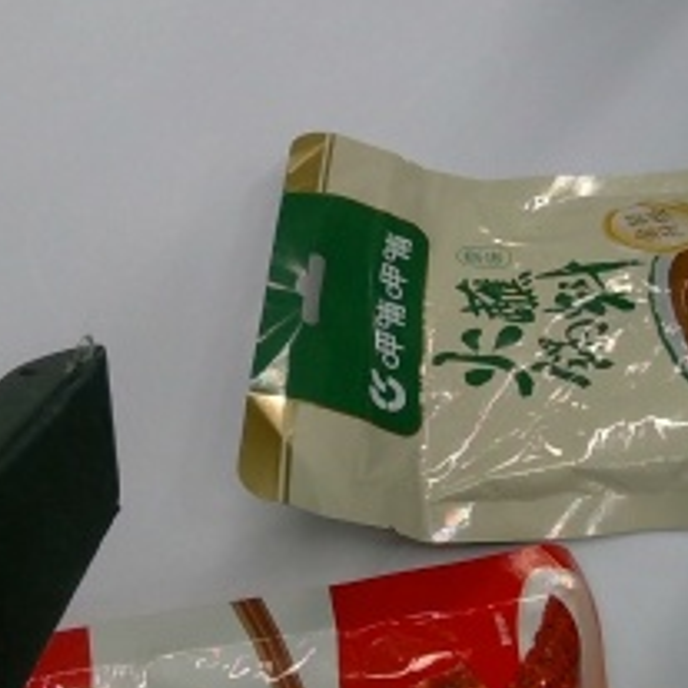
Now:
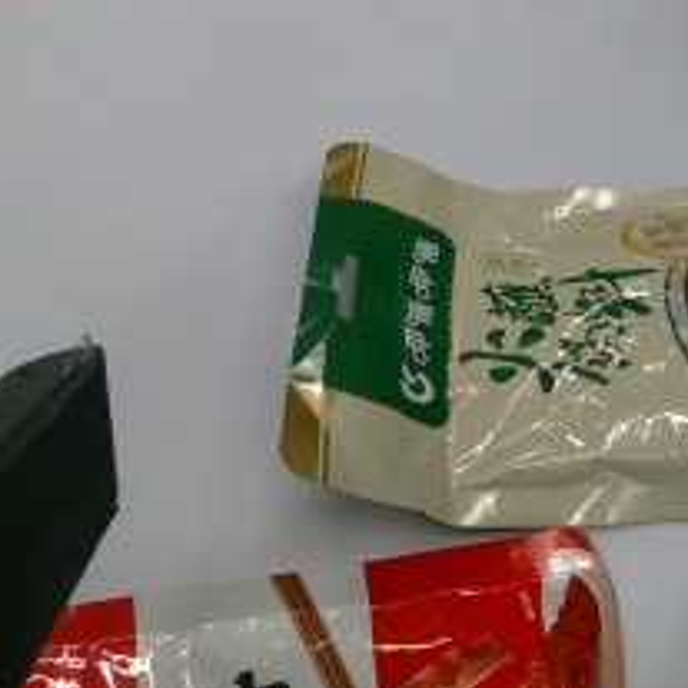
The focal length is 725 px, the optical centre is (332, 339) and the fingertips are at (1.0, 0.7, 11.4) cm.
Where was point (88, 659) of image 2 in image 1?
out of view
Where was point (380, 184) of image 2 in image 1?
[348, 176]
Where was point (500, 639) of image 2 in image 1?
[472, 668]
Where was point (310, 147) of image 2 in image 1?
[277, 138]
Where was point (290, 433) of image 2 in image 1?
[249, 451]
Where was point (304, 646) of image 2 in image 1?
[266, 676]
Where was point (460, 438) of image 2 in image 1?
[433, 447]
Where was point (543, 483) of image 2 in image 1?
[521, 494]
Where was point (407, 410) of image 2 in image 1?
[376, 419]
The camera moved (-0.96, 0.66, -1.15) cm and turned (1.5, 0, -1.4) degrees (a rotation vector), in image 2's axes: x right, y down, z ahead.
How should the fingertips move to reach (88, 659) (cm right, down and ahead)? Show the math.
Match in image 1: out of view, so can't triangulate
Depth ≈ 17.2 cm
Right of the camera = (x − centre x) × depth / focal length = (88 − 332) × 17.2 / 725 = -5.8 cm
Down from the camera = (y − centre y) × depth / focal length = (659 − 339) × 17.2 / 725 = 7.6 cm
From the fingertips = (right, down, depth) − fingertips = (-5.8, 7.6, 17.2) − (1.0, 0.7, 11.4) = (-6.8, 6.9, 5.8) cm
Would closing now pinch that exact spot? no
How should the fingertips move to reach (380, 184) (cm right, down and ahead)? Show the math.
Match in image 1: (348, 176)
Lens distortion: small
Corrected for the turn = (348, 176) rotated by (-1.5, 0, 1.4) degrees = (352, 196)
Shift in x = 352 − 380 = -28 px
Pixels from centre = 352 − 332 = 20 px
Depth = (focal length × move right − pixels from centre × move ahead) / shift = (725 × (-0.96) − 20 × (-1.15)) / (-28) = (-696 − (-23)) / (-28) = -673 / (-28) = 24.0 cm
Right of the camera = (x − centre x) × depth / focal length = (380 − 332) × 24.0 / 725 = 1.6 cm
Down from the camera = (y − centre y) × depth / focal length = (184 − 339) × 24.0 / 725 = -5.1 cm
From the fingertips = (right, down, depth) − fingertips = (1.6, -5.1, 24.0) − (1.0, 0.7, 11.4) = (0.6, -5.8, 12.6) cm
Would closing now pinch that exact spot? no
